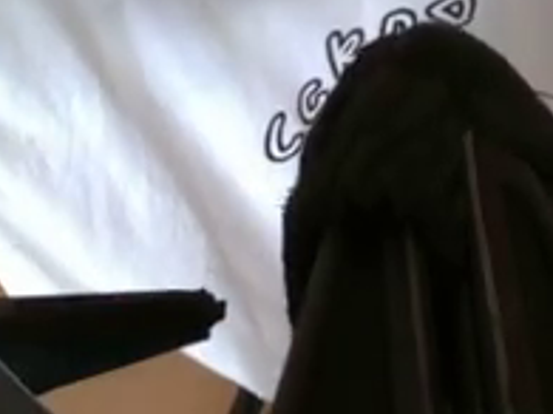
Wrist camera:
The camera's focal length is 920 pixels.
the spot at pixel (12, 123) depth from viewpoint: 47 centimeters
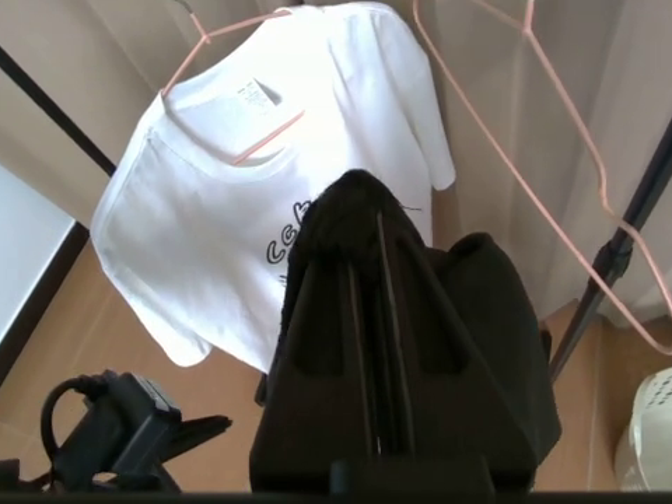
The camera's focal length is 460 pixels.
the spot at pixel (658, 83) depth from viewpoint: 59 centimeters
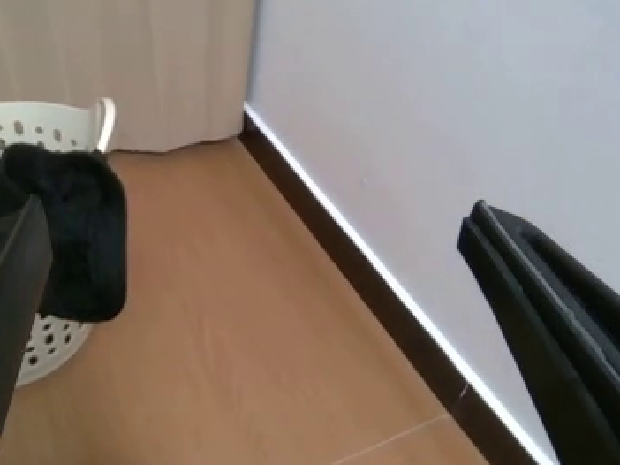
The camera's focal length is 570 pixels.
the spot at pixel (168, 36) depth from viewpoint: 114 centimeters
